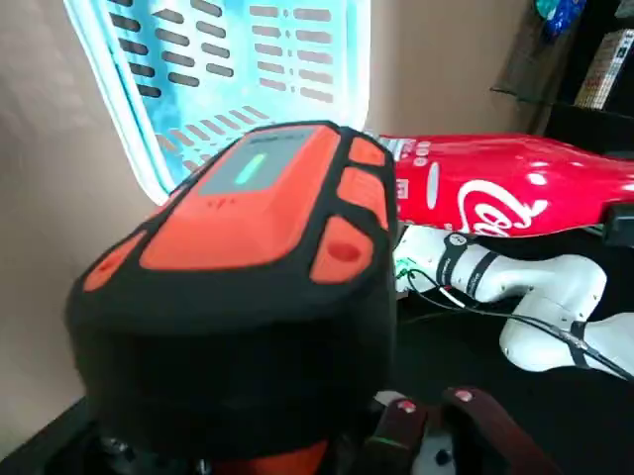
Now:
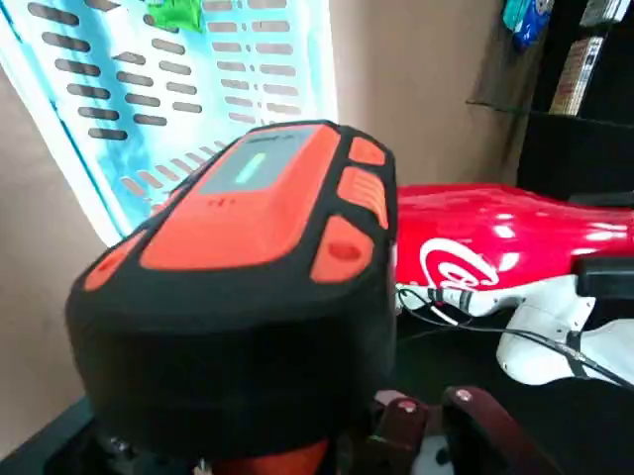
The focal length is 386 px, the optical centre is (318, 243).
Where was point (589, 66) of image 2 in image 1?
[620, 59]
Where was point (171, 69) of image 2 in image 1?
[207, 30]
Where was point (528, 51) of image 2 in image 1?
[559, 40]
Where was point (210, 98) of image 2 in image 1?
[242, 62]
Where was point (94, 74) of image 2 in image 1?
[134, 29]
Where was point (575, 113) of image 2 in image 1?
[600, 106]
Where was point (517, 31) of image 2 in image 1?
[549, 18]
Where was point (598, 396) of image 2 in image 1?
[598, 386]
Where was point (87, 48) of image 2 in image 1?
[129, 3]
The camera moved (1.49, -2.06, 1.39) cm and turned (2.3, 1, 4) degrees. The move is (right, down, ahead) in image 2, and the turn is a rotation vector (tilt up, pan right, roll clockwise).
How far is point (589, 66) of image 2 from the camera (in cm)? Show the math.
Same point in image 1: (620, 59)
Lens distortion: small
Corrected for the turn = (620, 59) rotated by (-2.3, -1, -4) degrees = (591, 60)
Parallax in y = 60 - 66 = -6 px, too small to triangulate
Estimated depth ~ 84.9 cm
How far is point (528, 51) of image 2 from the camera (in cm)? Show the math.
Same point in image 1: (559, 40)
Lens distortion: small
Corrected for the turn = (559, 40) rotated by (-2.3, -1, -4) degrees = (531, 46)
Parallax in y = 46 - 51 = -5 px, too small to triangulate
Estimated depth ~ 103.5 cm
